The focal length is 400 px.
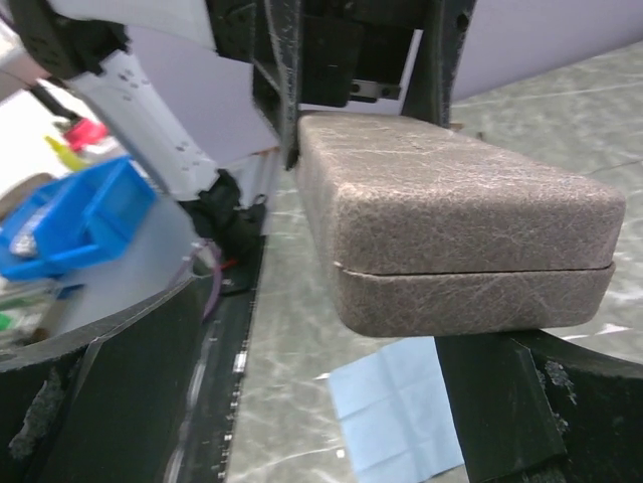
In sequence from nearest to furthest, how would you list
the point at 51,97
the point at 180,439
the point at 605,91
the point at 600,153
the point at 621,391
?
1. the point at 621,391
2. the point at 180,439
3. the point at 600,153
4. the point at 605,91
5. the point at 51,97

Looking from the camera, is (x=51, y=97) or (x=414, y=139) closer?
(x=414, y=139)

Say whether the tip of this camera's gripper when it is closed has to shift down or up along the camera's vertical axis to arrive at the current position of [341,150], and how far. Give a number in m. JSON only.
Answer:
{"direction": "up", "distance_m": 0.044}

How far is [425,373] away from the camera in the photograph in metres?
0.421

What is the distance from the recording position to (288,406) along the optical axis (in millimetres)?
456

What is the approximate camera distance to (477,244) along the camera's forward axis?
0.263 ft

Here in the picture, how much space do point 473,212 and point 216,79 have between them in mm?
800

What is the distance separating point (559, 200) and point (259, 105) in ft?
0.593

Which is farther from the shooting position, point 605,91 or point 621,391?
point 605,91

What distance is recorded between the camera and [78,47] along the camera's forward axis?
40.4cm

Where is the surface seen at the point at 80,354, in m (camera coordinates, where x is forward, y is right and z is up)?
(0.079, -0.050, -0.023)

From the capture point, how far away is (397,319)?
0.278 feet

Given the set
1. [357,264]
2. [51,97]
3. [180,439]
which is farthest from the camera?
[51,97]

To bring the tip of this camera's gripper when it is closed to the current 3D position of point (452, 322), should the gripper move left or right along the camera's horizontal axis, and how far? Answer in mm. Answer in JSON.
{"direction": "right", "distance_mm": 33}

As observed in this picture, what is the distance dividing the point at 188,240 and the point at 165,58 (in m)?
0.346

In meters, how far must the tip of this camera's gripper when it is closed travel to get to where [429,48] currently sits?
0.142

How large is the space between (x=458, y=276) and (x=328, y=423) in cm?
39.4

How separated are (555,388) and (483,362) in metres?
0.031

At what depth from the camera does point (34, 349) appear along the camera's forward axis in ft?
0.269

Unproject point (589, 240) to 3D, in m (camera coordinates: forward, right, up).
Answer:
(0.083, 0.055, 0.000)

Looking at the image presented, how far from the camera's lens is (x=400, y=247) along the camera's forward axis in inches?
3.08

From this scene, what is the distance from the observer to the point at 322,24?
21.4 cm

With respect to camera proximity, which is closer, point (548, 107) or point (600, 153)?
point (600, 153)

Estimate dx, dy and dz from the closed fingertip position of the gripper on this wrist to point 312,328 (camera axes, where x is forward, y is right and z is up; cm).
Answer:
(36.9, -1.6, -9.8)

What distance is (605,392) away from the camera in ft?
0.179

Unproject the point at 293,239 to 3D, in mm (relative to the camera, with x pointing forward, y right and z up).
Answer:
(652, -58, -1)

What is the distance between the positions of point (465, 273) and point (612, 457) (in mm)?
38
